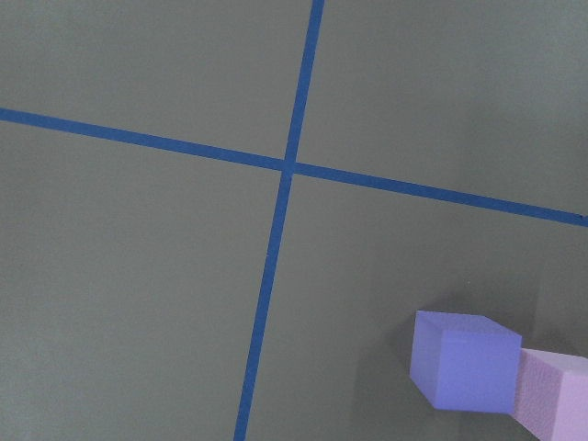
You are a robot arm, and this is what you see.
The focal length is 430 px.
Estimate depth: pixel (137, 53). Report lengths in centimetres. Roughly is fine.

36 cm, roughly.

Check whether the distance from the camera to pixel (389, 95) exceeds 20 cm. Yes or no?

Yes

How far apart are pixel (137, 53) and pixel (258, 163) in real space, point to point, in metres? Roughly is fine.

Around 0.14 m.

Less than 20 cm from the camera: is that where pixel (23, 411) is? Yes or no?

No

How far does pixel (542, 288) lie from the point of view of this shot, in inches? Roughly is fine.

The depth is 15 in.

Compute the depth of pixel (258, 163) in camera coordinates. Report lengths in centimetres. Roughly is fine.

I'd say 37 cm.

